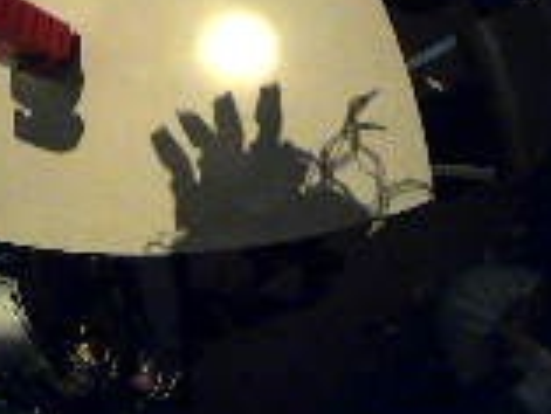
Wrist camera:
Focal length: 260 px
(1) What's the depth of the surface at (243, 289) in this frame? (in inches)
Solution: 46.9 inches.
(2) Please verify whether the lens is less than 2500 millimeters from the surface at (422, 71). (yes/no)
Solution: Yes.
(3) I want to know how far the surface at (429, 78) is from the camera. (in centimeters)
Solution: 101.3 centimeters.
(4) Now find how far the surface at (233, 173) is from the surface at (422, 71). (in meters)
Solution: 1.163 meters.
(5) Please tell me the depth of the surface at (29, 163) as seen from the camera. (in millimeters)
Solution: 195 millimeters.
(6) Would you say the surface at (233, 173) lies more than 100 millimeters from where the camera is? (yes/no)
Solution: Yes.
